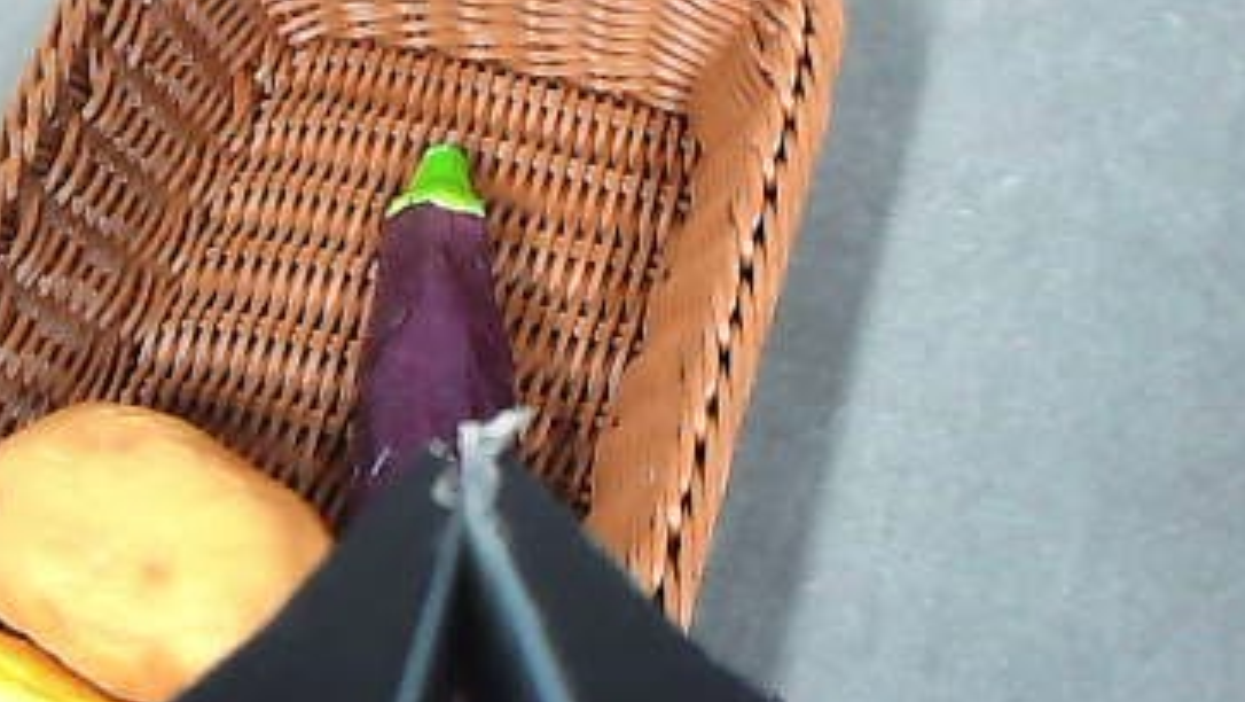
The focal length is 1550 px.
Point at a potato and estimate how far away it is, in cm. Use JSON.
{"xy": [135, 548], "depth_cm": 32.6}
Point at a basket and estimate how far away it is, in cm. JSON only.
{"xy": [734, 49], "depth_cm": 39.2}
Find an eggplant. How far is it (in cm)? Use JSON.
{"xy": [435, 328], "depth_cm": 36.5}
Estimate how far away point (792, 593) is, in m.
0.38
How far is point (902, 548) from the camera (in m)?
0.38
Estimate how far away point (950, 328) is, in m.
0.40
